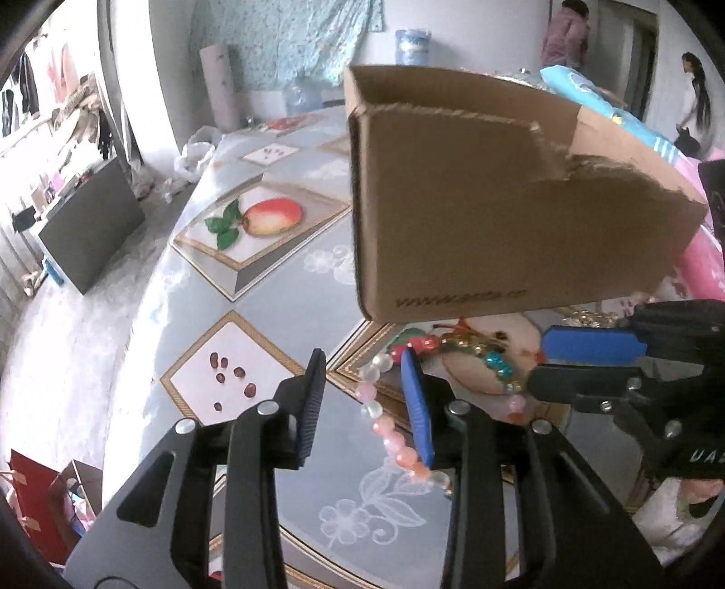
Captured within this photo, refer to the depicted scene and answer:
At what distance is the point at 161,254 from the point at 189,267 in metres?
1.028

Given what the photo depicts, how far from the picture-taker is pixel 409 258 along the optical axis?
0.119 m

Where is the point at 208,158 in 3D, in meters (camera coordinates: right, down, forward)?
(-0.852, -0.709, 1.213)

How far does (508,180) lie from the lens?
0.287 ft

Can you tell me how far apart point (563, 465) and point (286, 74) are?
2243 mm

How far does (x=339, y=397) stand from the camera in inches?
5.24

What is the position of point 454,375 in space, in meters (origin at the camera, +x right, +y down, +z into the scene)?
(0.047, 0.045, 0.138)

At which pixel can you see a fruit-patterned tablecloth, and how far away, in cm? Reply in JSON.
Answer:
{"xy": [254, 281], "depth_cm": 18.0}

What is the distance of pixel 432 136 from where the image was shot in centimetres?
7.7

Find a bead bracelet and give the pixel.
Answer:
[385, 426]

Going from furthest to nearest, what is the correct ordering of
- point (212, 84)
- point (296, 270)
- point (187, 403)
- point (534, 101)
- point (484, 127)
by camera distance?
1. point (212, 84)
2. point (534, 101)
3. point (296, 270)
4. point (187, 403)
5. point (484, 127)

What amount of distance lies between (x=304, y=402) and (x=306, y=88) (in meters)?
2.082

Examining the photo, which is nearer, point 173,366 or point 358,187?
point 358,187

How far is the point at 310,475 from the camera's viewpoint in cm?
10.7

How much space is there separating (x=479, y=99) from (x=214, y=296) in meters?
0.324

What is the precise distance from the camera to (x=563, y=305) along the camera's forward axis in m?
0.156

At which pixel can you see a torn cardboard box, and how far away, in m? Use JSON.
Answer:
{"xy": [498, 217], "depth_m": 0.102}

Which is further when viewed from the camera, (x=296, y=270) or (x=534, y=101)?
(x=534, y=101)

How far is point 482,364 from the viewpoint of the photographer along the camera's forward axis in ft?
0.465

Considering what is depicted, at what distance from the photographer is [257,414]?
0.071 meters
